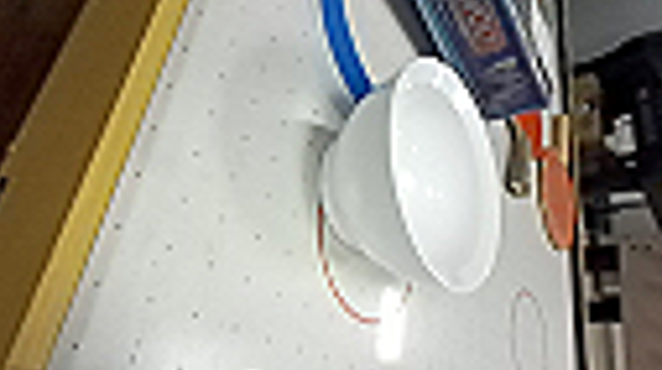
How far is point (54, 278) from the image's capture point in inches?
6.63

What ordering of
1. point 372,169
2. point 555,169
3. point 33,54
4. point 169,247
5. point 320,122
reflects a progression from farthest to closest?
point 33,54
point 555,169
point 320,122
point 372,169
point 169,247

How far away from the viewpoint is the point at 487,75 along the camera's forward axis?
17.60 inches

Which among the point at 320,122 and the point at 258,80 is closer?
the point at 258,80

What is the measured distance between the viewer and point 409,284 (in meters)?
0.380

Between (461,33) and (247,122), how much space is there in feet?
0.788

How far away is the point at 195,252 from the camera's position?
232 mm

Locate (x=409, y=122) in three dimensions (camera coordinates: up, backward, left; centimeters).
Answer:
(4.6, -34.7, -5.7)

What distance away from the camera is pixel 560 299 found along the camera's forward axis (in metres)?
0.706

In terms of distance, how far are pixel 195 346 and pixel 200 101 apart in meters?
0.125

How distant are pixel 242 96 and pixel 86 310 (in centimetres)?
14.1

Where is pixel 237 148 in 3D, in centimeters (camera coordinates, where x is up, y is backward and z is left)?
(2.0, -26.5, 5.2)

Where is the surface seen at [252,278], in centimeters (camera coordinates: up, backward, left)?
(-5.2, -25.7, 4.3)

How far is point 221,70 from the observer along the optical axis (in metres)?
0.266

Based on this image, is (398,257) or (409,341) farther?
(409,341)

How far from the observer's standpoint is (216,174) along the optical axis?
0.251 m

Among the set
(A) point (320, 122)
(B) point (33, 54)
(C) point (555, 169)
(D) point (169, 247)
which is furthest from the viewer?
(B) point (33, 54)

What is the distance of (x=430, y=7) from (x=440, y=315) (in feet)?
0.876

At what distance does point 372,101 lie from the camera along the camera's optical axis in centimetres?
27.4

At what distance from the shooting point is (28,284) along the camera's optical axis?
174 mm

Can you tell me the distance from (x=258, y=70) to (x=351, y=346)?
189mm

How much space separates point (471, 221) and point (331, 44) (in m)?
0.167
